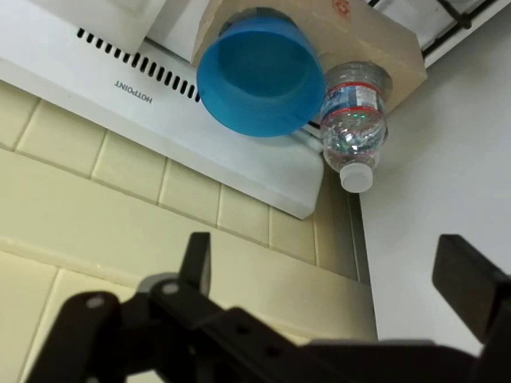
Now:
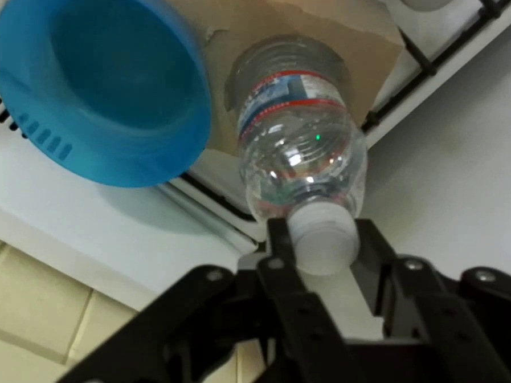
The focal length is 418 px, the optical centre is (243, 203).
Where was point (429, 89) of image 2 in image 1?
[467, 31]
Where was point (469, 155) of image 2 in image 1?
[493, 81]
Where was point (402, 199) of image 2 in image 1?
[439, 111]
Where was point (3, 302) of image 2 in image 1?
[177, 195]
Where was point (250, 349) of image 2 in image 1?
[320, 217]
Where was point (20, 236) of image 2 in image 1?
[179, 154]
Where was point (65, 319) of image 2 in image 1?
[210, 203]
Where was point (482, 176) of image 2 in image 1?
[498, 100]
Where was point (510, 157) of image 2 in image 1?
out of view
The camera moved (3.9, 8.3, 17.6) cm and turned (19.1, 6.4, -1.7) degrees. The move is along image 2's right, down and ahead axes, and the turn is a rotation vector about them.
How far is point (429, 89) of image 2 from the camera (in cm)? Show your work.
Match in image 1: (467, 31)
Lens distortion: small
With the camera's turn undone = (467, 31) rotated by (-19.1, -6.4, 1.7) degrees = (399, 189)
Disparity in y = 189 − 89 = 100 px
Pixels from centre = 189 − 203 = -14 px
Depth = (focal length × move down − pixels from centre × move ahead) ÷ disparity = (418 × 8.3 − (-14) × 17.6) ÷ 100 = (3469.4 − (-246.4)) ÷ 100 = 3715.8 ÷ 100 = 37.2 cm
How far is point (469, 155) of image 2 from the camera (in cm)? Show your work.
Match in image 1: (493, 81)
Lens distortion: small
With the camera's turn undone = (493, 81) rotated by (-19.1, -6.4, 1.7) degrees = (427, 233)
Disparity in y = 233 − 155 = 78 px
Pixels from centre = 233 − 203 = 30 px
Depth = (focal length × move down − pixels from centre × move ahead) ÷ disparity = (418 × 8.3 − 30 × 17.6) ÷ 78 = (3469.4 − 528) ÷ 78 = 2941.4 ÷ 78 = 37.7 cm
